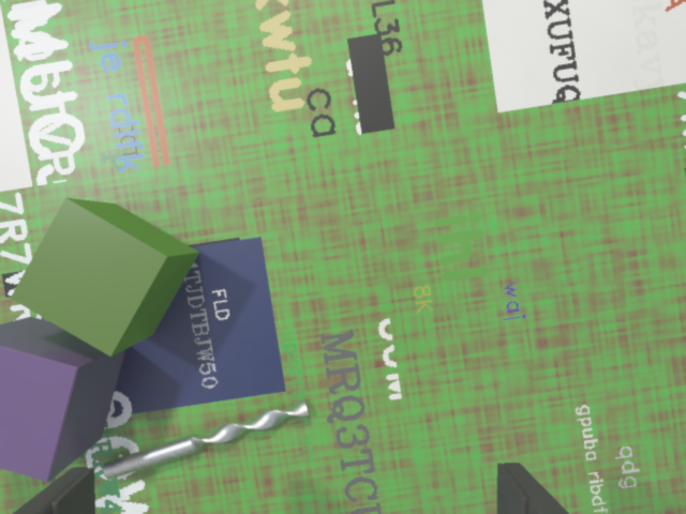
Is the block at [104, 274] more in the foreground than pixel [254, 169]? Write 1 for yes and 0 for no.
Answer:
1
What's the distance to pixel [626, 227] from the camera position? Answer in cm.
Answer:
20.6 cm, roughly.
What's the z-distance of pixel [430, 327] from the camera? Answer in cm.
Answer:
It's 20.9 cm away.
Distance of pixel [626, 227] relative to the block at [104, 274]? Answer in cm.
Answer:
About 18.4 cm apart.
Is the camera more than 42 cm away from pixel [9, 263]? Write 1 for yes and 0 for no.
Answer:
0
